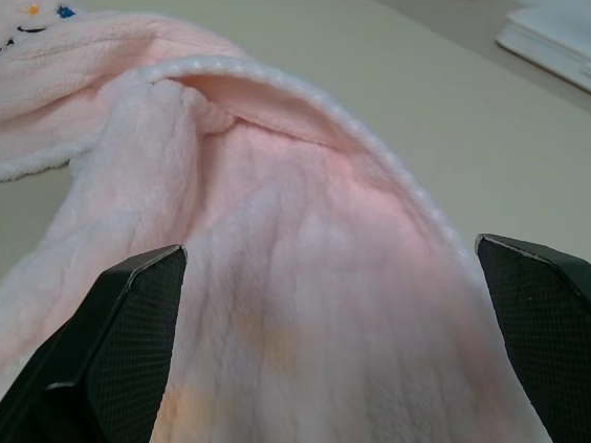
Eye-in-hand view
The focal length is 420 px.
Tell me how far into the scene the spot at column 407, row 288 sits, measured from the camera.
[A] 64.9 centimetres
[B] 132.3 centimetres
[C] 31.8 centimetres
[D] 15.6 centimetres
D
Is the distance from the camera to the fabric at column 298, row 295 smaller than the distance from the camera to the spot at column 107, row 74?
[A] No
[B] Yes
B
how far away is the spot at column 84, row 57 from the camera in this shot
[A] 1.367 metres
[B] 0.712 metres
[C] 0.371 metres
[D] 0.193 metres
D
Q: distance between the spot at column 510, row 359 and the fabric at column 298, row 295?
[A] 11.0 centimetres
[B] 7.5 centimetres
B
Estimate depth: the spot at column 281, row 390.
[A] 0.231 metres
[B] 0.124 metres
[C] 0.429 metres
B
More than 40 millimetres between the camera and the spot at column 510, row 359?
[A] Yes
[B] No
A
